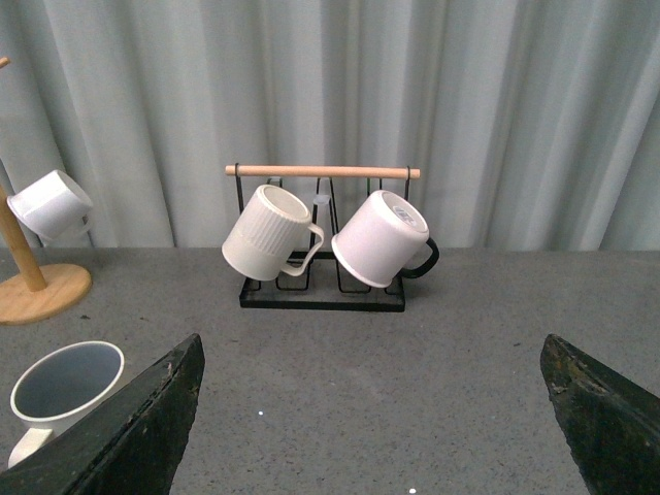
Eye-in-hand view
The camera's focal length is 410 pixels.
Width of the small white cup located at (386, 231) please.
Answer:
111 millimetres
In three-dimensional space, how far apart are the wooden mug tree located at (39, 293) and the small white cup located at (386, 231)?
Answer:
493 millimetres
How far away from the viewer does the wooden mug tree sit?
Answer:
574 millimetres
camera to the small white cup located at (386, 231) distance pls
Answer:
465 millimetres
